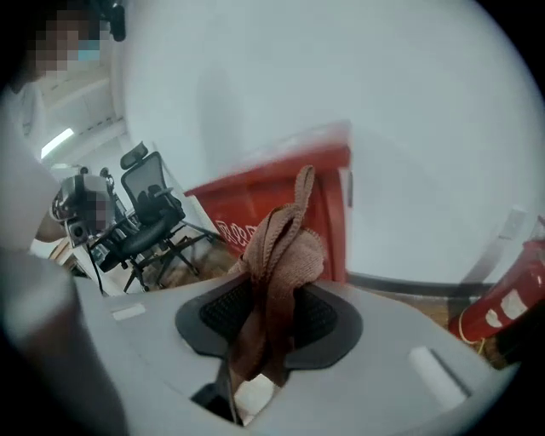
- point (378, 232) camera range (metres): 0.269
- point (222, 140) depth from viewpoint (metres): 0.382
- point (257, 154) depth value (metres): 0.344
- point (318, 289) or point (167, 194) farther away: point (167, 194)
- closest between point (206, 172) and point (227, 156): point (227, 156)
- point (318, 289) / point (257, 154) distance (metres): 0.357
